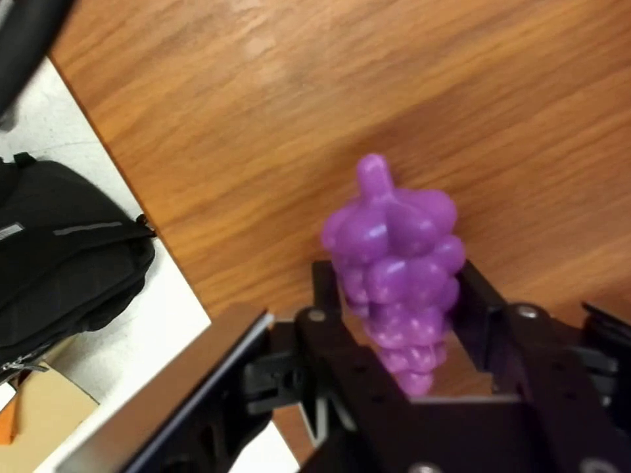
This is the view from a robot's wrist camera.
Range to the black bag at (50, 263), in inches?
29.5 inches
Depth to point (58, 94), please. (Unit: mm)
935 millimeters
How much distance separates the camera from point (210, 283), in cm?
18.6 centimeters
